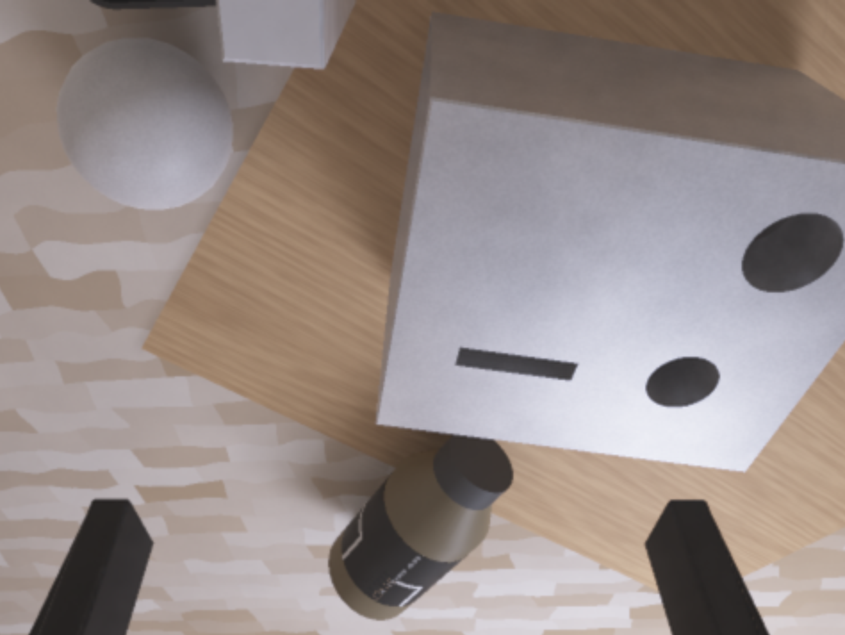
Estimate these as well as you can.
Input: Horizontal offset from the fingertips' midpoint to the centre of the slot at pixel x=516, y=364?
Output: 0.029 m
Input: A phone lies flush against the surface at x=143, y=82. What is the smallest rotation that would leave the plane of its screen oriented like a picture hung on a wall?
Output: 37°
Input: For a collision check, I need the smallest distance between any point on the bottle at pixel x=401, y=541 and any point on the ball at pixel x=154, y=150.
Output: 0.132 m
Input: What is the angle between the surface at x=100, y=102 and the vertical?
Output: 54°
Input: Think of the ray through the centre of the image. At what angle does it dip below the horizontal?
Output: 52°
